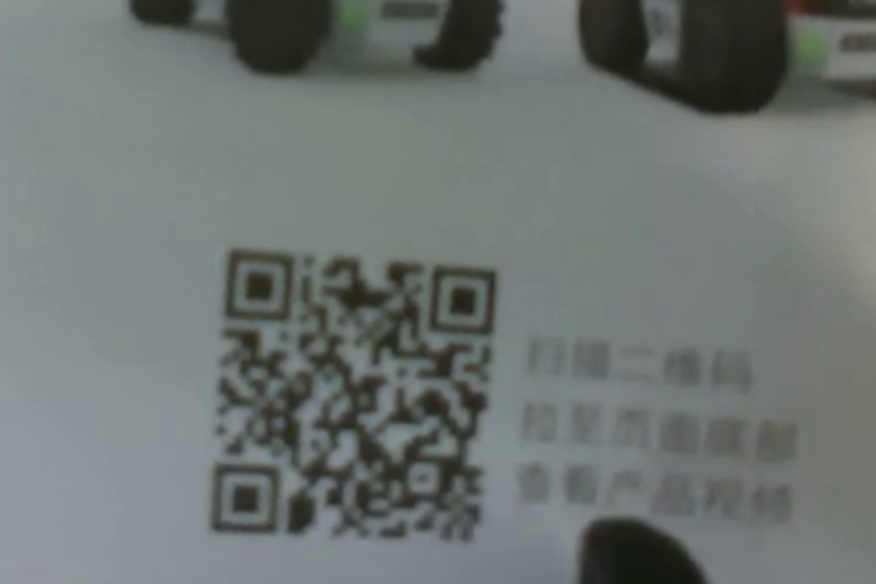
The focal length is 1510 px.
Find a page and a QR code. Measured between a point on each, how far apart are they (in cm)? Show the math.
Page: pixel (348, 243), depth ≈ 12.0 cm
QR code: pixel (353, 378), depth ≈ 12.0 cm
Gap across the image ≈ 1.1 cm
Depth gap = 12.0 - 12.0 = 0.0 cm
Straight-line distance = sqrt(gap across the image^2 + depth gap^2) = sqrt(1.1^2 + 0.0^2) = 1.1 cm
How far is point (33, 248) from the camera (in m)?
0.116
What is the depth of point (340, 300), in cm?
12.0
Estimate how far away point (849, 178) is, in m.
0.126
